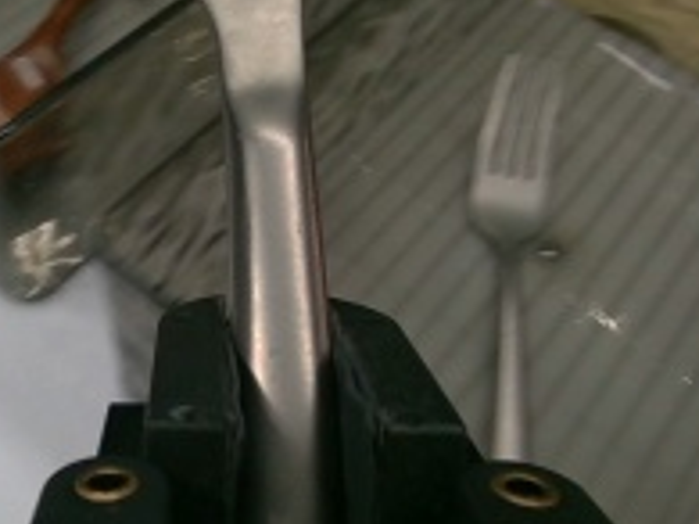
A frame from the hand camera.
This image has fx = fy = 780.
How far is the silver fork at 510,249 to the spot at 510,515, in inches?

Best guess: 8.2 in.

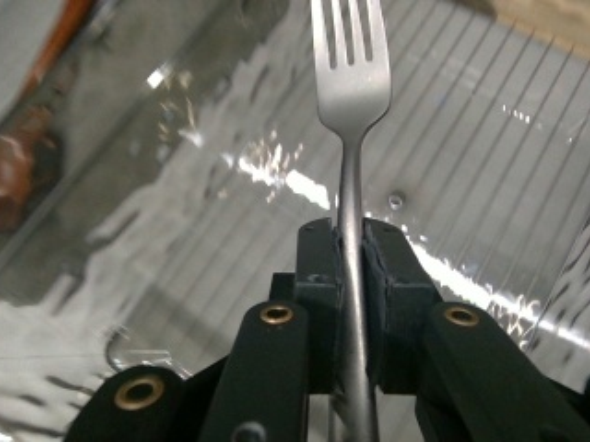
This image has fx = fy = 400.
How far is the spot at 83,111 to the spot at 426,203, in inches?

Best guess: 7.1 in.

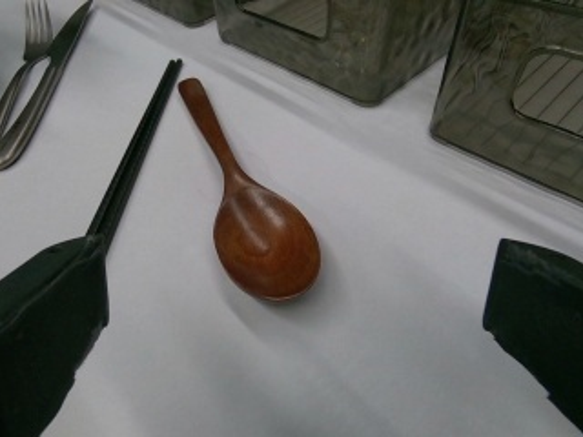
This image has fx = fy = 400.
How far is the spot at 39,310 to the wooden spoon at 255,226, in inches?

Best guess: 4.3 in.

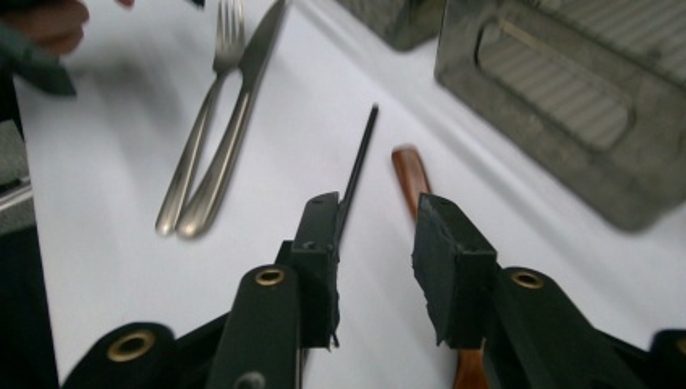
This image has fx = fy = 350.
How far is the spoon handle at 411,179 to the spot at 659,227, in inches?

Best guess: 4.8 in.

